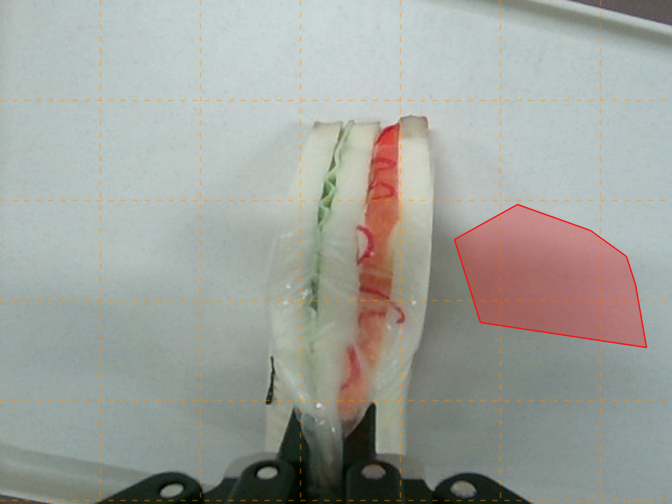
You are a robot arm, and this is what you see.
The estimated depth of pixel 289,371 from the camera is 156 millimetres.
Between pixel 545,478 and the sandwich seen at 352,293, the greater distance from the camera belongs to pixel 545,478.
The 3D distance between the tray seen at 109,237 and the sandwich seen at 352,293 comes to 134 millimetres.
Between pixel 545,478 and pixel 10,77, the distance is 300 millimetres.
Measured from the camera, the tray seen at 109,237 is 246 millimetres away.
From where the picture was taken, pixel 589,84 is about 213 millimetres away.
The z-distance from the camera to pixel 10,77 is 234 millimetres.
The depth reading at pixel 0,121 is 239 millimetres.
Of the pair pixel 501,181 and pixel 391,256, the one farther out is pixel 501,181.
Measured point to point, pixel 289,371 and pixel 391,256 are 47 millimetres apart.
